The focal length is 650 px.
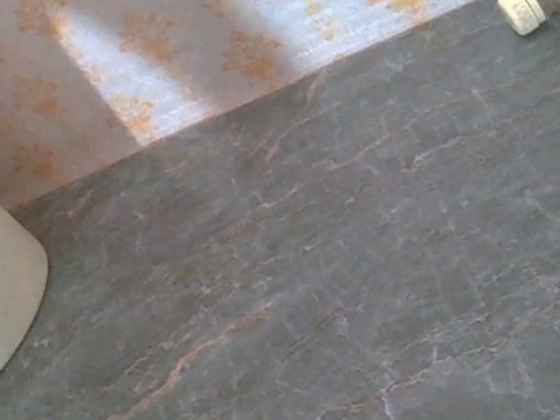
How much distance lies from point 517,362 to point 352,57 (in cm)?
32.6

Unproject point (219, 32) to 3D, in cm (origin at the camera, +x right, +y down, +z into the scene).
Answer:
(-5.4, -15.4, 57.3)

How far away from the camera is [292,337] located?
1.320ft

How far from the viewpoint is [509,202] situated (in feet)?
1.26

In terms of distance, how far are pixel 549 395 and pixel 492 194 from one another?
0.436 ft

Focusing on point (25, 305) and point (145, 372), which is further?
point (25, 305)

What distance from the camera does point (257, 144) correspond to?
0.56 meters

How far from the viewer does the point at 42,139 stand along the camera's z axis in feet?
2.24

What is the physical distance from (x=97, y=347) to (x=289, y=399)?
192 mm

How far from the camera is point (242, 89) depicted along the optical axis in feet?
2.01

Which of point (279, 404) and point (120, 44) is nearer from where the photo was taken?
point (279, 404)

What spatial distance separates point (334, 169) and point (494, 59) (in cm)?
13.4

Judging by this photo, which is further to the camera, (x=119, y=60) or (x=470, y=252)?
(x=119, y=60)

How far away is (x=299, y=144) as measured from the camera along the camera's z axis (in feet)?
1.73

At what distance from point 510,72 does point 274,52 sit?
21.1cm

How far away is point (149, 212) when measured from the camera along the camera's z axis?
58.2 centimetres

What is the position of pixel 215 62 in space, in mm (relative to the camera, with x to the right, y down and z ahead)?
(-59, -133, 595)

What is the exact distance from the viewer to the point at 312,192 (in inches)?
18.94

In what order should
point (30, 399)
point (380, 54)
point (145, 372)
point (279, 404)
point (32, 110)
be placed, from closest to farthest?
point (279, 404) < point (145, 372) < point (30, 399) < point (380, 54) < point (32, 110)

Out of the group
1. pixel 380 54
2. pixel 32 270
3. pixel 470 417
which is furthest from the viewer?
pixel 32 270

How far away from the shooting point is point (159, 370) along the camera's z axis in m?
0.44

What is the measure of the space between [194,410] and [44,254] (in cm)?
29.4

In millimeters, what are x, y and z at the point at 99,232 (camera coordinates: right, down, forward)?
(-171, 21, 606)
